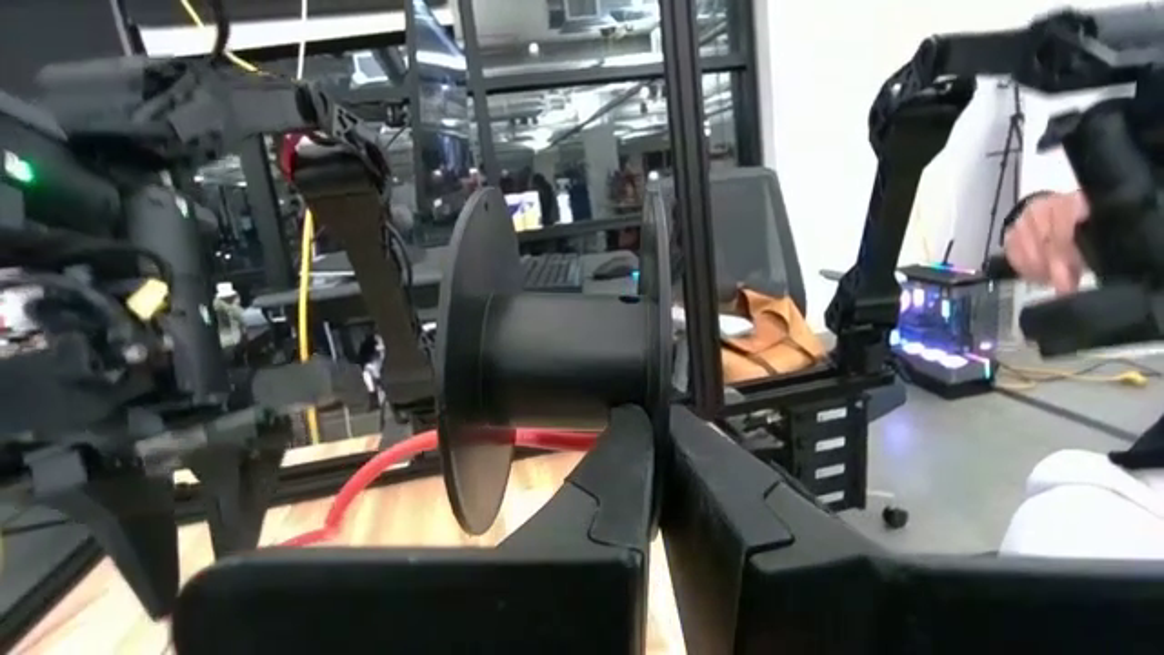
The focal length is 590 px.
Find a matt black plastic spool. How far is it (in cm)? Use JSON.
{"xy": [551, 357], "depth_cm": 11.6}
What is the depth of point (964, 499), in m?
1.842
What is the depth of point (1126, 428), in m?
2.138
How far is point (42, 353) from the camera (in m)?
0.218
